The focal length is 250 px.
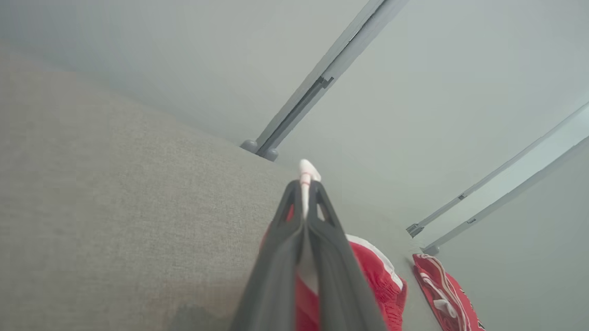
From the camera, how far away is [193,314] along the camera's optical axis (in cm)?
17.7

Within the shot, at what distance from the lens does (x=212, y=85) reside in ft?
1.96

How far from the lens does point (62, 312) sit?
135mm

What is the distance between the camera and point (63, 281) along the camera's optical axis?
0.474ft

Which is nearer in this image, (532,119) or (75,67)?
(75,67)

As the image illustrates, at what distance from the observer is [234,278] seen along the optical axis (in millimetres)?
217

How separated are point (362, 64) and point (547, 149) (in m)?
1.09

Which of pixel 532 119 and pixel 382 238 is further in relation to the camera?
pixel 532 119

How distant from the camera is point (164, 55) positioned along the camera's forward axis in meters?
0.53

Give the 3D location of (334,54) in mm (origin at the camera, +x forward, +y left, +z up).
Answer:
(625, -100, 276)

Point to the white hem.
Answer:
(306, 170)

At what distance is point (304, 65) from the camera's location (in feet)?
2.04

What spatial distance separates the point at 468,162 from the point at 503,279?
1.882 ft

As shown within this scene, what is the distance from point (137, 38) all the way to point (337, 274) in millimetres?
600

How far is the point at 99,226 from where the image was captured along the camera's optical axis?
17.8 cm

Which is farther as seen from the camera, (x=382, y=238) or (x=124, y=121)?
(x=382, y=238)

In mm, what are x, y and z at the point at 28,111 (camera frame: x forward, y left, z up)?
(207, 216, 44)

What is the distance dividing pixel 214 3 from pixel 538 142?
56.87 inches
